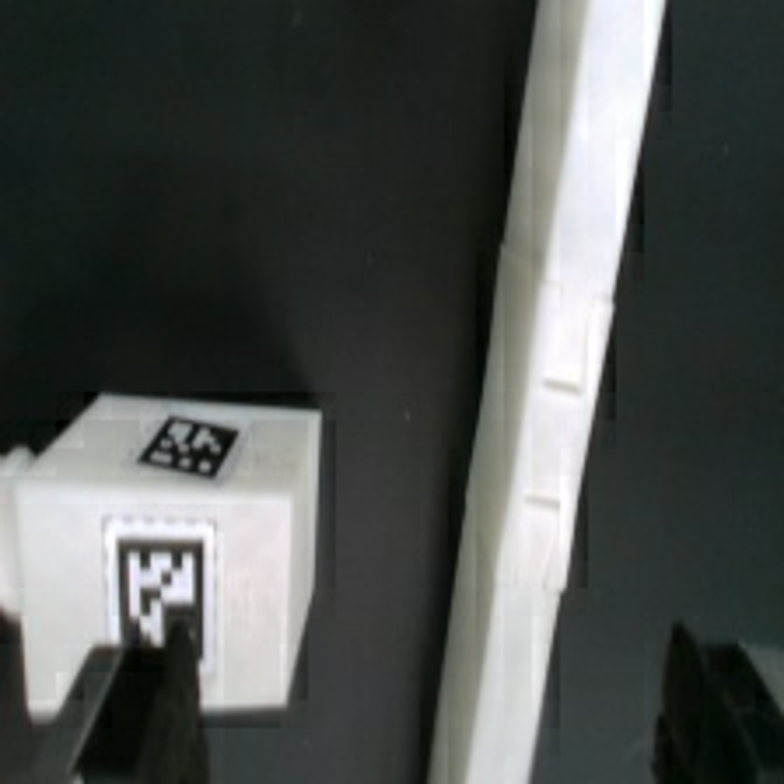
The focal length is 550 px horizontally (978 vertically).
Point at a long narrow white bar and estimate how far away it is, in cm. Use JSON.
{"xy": [593, 61], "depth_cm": 13.9}
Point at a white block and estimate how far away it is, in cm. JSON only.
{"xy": [145, 516], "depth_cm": 13.6}
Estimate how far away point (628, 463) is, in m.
0.200
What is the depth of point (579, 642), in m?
0.211
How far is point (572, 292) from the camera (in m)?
0.149
